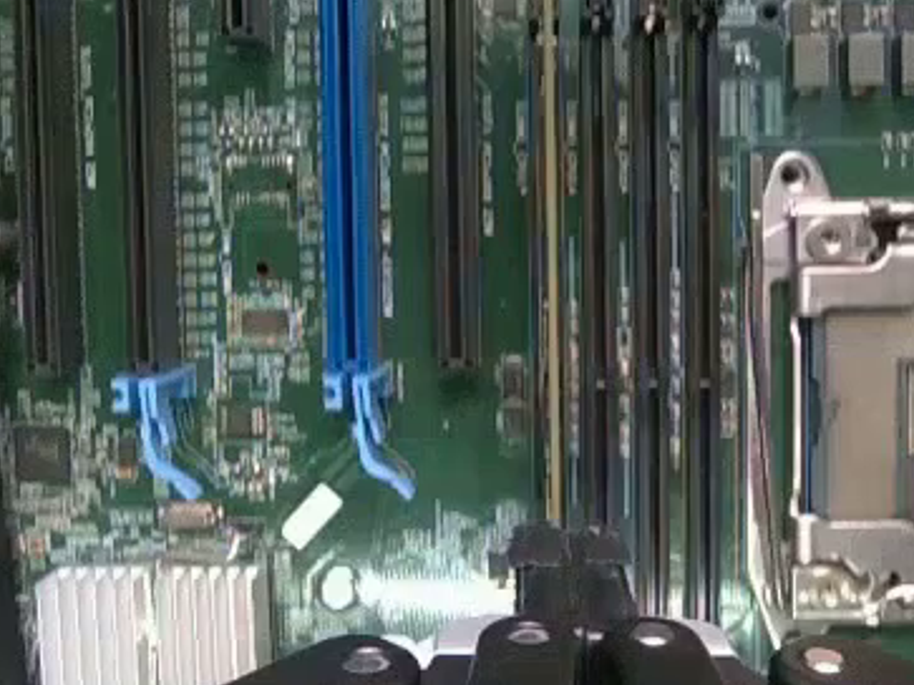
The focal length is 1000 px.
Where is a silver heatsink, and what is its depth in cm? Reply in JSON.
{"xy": [134, 638], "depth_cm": 19.8}
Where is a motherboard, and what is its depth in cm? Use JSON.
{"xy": [595, 99], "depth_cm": 19.7}
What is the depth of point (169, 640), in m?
0.198
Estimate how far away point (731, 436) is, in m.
0.199
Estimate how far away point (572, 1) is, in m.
0.196
